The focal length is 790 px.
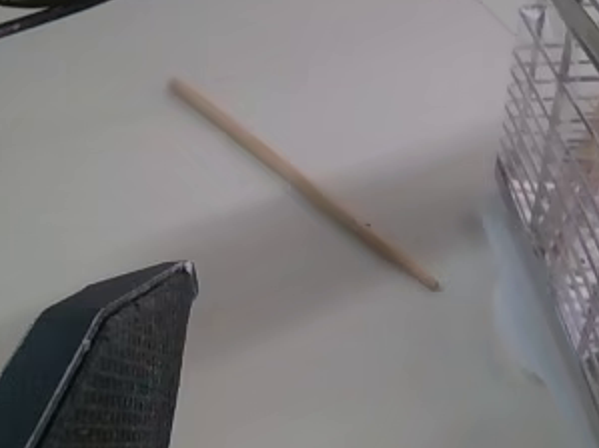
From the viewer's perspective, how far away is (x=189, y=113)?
1.591ft

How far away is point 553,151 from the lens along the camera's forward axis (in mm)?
333

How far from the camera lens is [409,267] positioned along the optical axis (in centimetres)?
37.8

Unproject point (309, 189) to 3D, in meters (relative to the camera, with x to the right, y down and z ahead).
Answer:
(0.006, -0.019, 0.425)

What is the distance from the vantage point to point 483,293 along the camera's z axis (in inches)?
14.40

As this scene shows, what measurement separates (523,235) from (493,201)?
0.108ft

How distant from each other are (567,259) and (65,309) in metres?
0.31

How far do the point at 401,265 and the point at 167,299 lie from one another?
29.6cm

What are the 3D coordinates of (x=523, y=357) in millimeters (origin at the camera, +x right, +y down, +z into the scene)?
(97, 58, 336)

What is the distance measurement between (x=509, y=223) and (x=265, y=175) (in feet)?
0.44

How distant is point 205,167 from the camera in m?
0.44

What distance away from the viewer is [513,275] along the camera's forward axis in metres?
0.37

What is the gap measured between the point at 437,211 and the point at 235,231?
105mm

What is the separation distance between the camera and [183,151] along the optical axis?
1.496 ft

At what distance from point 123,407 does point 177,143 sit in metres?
0.40

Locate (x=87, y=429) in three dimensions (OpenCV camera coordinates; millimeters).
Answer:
(-18, 18, 70)

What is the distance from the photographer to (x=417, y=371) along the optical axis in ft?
1.09

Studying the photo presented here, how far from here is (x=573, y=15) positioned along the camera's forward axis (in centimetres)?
28.5
